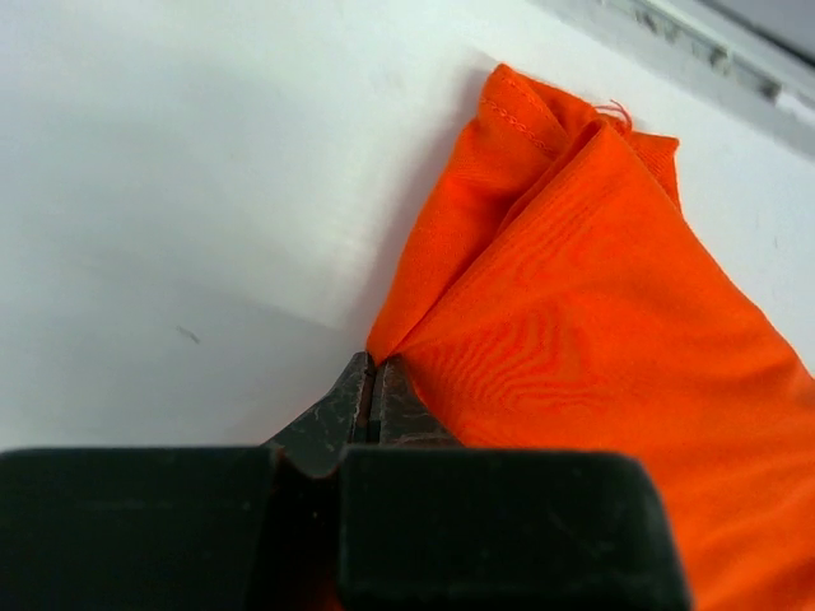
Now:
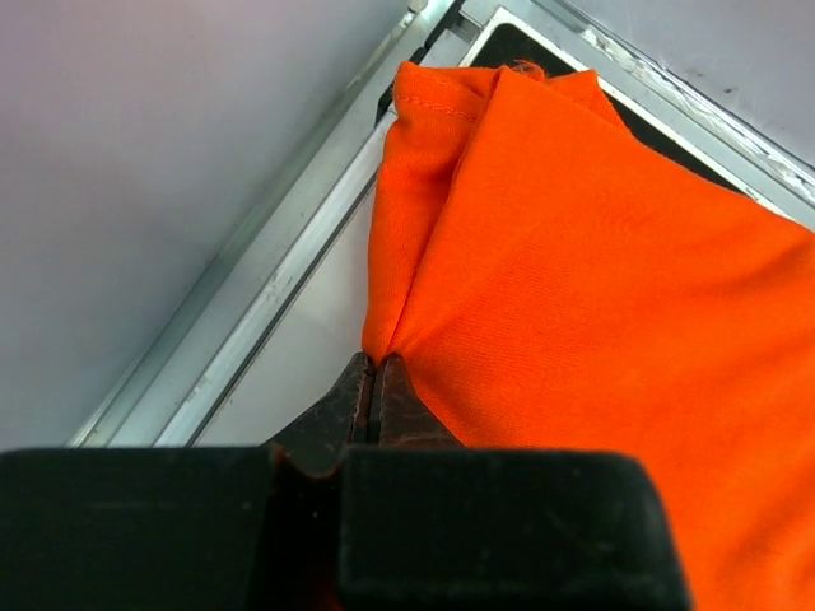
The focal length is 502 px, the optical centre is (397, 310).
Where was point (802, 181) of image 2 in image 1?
out of view
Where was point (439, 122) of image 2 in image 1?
moved
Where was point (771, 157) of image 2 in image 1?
out of view
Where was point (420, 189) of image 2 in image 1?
moved
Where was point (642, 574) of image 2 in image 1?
on the gripper
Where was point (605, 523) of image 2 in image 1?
on the gripper
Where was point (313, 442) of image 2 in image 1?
on the gripper
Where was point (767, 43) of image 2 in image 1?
out of view
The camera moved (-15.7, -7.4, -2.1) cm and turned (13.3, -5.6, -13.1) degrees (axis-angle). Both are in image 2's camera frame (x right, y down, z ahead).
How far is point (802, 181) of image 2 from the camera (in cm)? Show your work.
Same point in image 1: out of view, so can't triangulate
Depth by eye ≈ 18.0 cm
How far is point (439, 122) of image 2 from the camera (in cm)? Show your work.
Same point in image 1: it moved, so can't triangulate
Depth by eye ≈ 15.1 cm
